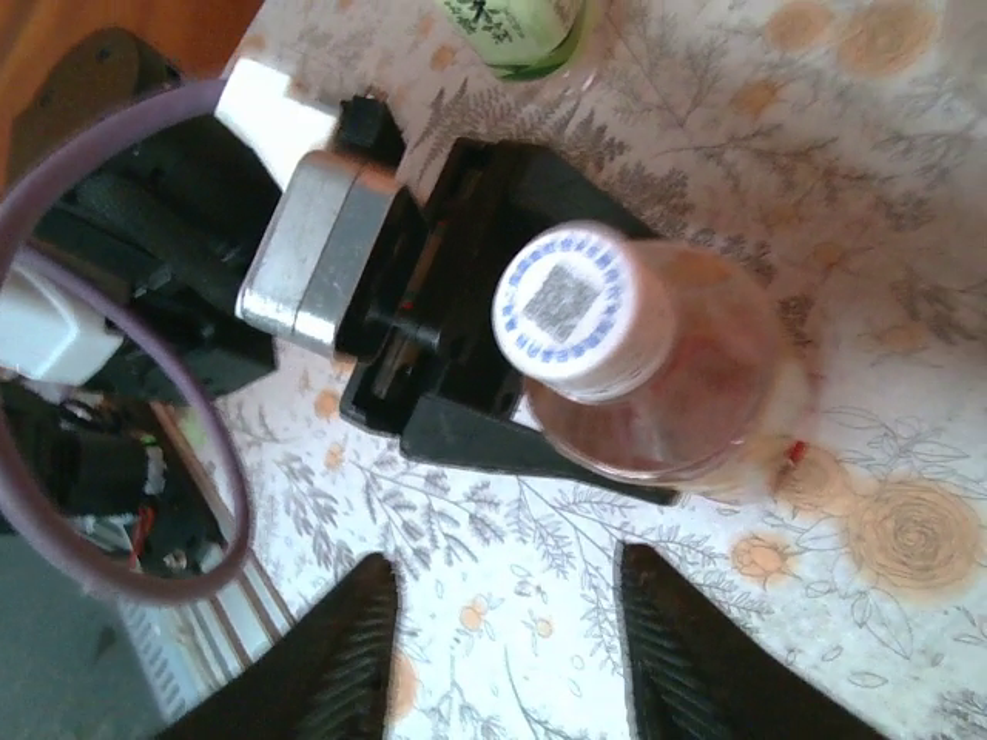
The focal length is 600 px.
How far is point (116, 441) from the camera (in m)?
0.434
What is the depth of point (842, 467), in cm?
24.4
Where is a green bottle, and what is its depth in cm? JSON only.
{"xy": [526, 39], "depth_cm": 29.9}
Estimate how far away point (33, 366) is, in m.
0.222
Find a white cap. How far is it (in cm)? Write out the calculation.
Location: (583, 316)
Endpoints: (520, 252), (646, 378)
Span in the image = √((646 - 520)² + (378 - 252)²) = 178 px
Physical span ≈ 3.4 cm
Distance from the camera = focal length × physical span / span in the image = 600 × 3.4 / 178 = 11.5 cm
